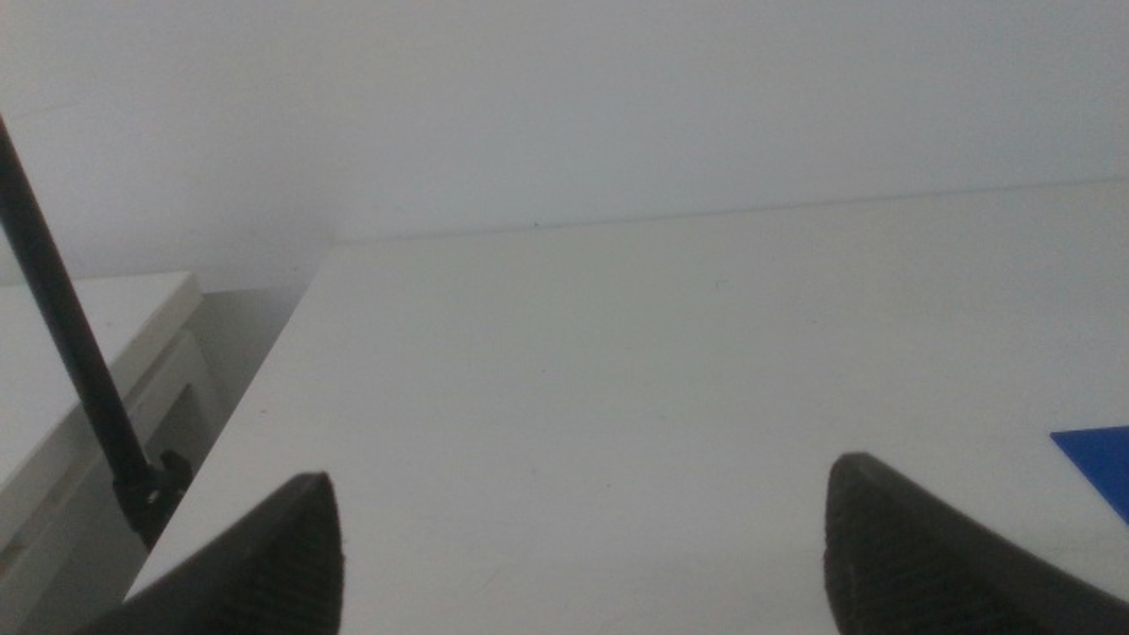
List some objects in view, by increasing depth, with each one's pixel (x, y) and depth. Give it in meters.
blue flat sheet: [1101, 455], 0.351 m
white table: [613, 427], 0.406 m
white table: [53, 473], 0.436 m
black metal pole: [147, 494], 0.453 m

